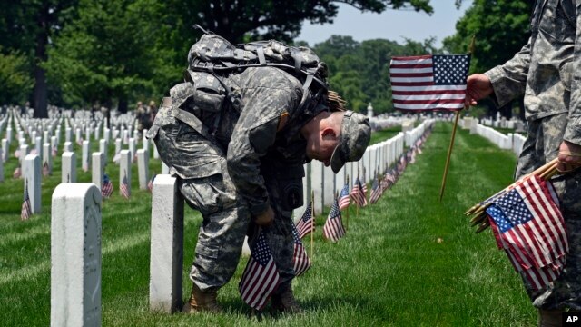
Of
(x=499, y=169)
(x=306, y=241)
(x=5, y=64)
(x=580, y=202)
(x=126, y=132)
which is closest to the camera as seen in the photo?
(x=580, y=202)

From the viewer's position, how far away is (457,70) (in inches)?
298

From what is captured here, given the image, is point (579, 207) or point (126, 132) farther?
point (126, 132)

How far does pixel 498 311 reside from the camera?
20.2ft

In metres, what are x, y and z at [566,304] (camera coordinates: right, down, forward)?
(1.55, 0.80, 5.10)

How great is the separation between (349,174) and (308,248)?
5.99 meters

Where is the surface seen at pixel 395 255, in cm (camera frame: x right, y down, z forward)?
(103, 90, 887)

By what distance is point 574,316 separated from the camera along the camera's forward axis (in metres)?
5.04

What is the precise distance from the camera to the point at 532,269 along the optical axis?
4969 millimetres

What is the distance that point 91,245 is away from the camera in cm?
413

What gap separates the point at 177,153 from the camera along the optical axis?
5957mm

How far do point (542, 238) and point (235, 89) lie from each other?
83.0 inches

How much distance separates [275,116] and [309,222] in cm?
360

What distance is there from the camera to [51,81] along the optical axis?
7938cm

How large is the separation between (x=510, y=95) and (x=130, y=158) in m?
12.5

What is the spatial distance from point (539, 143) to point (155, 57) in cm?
4903

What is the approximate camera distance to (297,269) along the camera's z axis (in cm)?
651

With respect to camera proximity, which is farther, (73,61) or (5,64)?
(5,64)

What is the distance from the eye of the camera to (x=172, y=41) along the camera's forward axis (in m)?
46.6

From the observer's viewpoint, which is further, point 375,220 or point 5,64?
point 5,64

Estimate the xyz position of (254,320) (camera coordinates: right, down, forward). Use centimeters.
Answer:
(-23, 99, 573)

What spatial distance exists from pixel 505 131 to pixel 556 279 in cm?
6132

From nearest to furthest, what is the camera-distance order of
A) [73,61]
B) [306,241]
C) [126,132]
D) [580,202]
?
1. [580,202]
2. [306,241]
3. [126,132]
4. [73,61]
